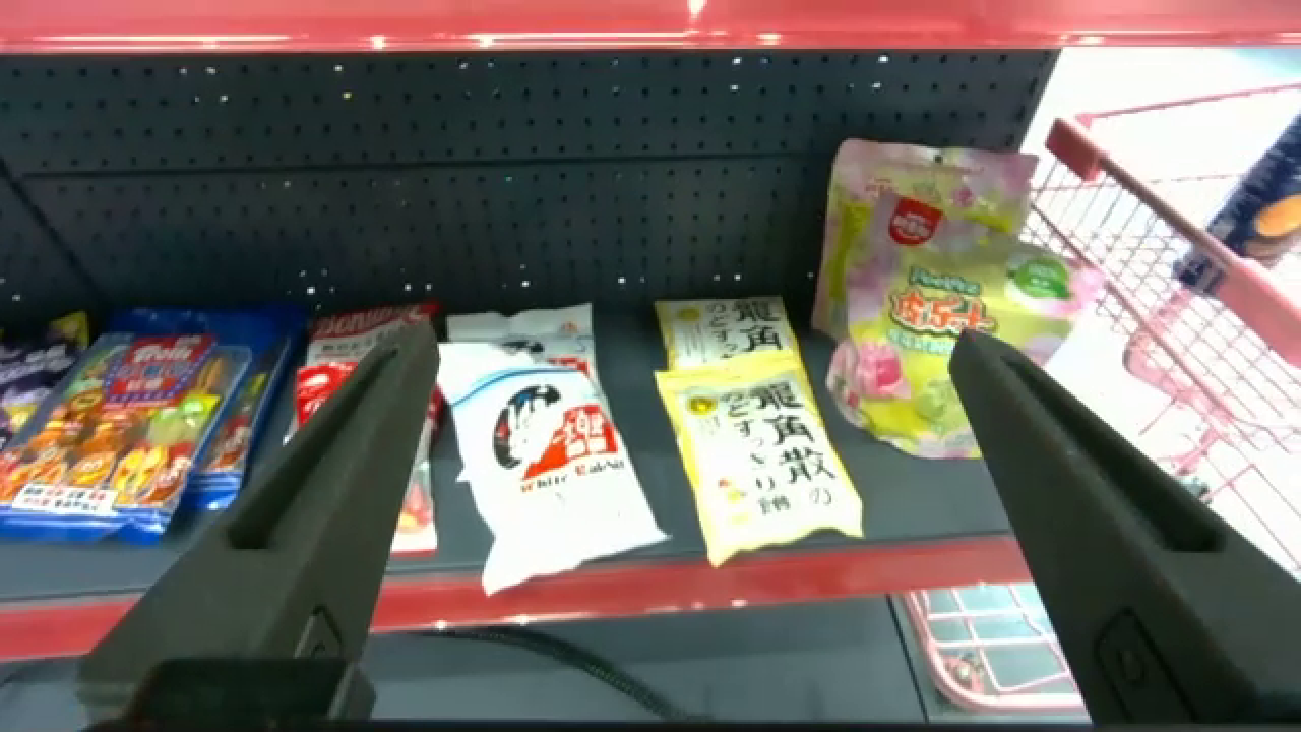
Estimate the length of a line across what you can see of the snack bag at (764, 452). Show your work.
Physical size ≈ 11.7 cm
Edge pixels: (688, 475), (824, 435)
Size in the image = sqrt((824 - 688)^2 + (475 - 435)^2) = 142 px
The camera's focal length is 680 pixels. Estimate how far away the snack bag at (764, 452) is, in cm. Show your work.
Distance from the camera = focal length * physical size / size in the image = 680 * 11.7 / 142 = 56.0 cm
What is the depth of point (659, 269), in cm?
65.2
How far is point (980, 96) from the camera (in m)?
0.551
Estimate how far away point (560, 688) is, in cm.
78.1
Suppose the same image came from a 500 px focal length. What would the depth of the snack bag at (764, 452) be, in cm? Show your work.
Distance from the camera = focal length * physical size / size in the image = 500 * 11.7 / 142 = 41.2 cm
